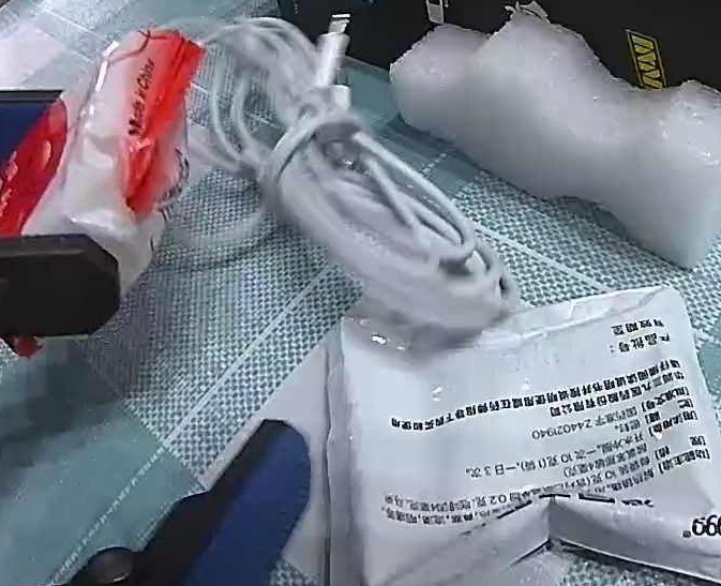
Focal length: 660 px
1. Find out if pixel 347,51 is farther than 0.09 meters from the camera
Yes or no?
Yes
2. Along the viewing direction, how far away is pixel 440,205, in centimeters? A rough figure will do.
Approximately 14 centimeters
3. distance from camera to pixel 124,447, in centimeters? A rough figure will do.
Approximately 15 centimeters
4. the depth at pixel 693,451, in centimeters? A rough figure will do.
Approximately 10 centimeters
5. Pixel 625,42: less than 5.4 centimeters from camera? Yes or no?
No
